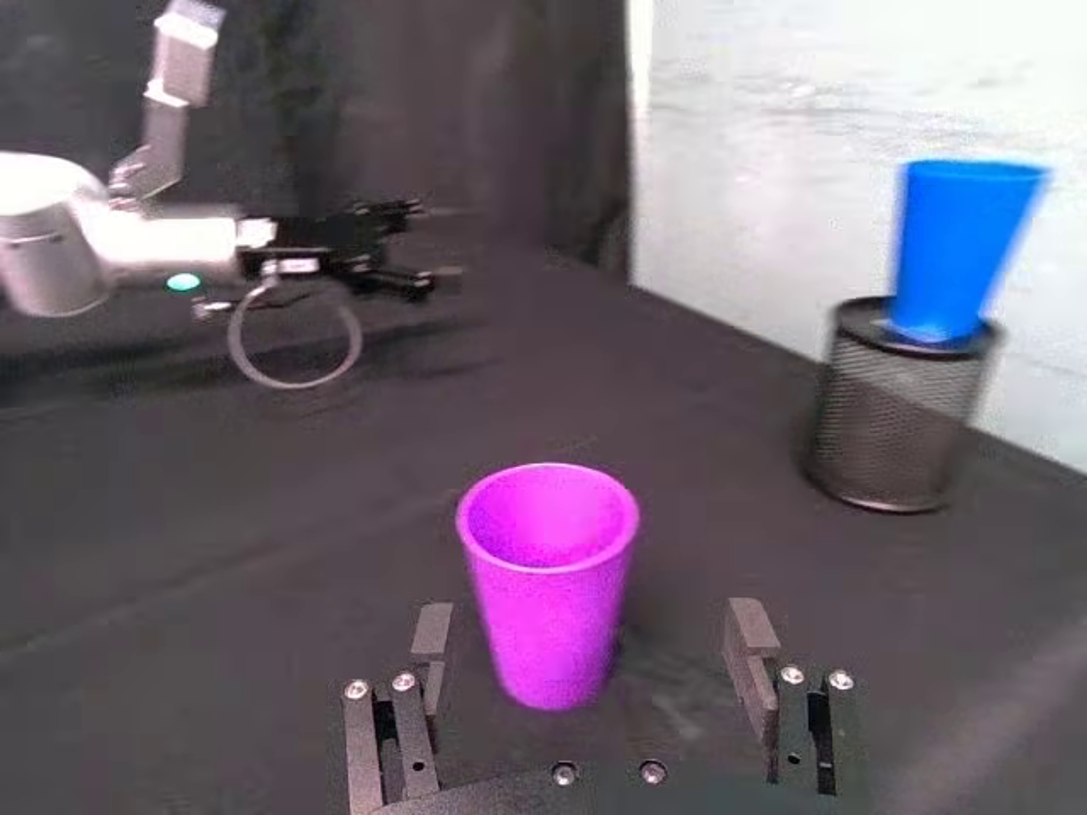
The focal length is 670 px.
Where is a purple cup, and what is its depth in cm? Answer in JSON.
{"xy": [547, 583], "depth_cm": 21.2}
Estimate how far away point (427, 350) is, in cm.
58.2
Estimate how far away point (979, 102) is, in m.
0.63
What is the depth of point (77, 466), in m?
0.43
